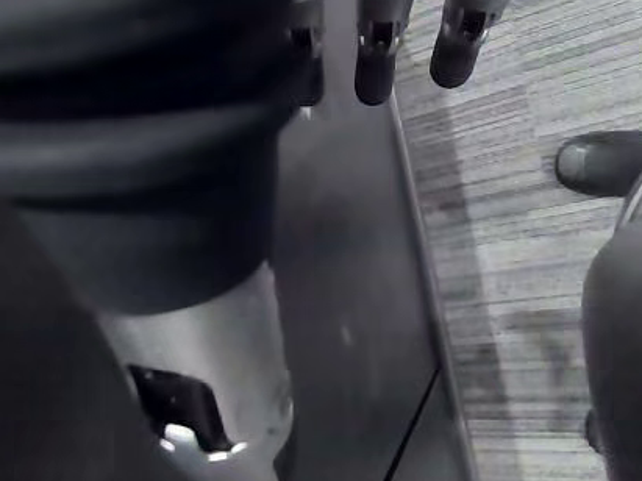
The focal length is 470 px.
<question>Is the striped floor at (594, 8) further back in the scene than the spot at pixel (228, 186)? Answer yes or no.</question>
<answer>Yes</answer>
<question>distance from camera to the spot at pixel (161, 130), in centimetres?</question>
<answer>About 4.7 centimetres</answer>
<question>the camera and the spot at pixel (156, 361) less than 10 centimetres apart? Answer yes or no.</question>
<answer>Yes</answer>
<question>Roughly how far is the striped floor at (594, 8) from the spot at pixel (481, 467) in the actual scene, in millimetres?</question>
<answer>About 555 millimetres</answer>
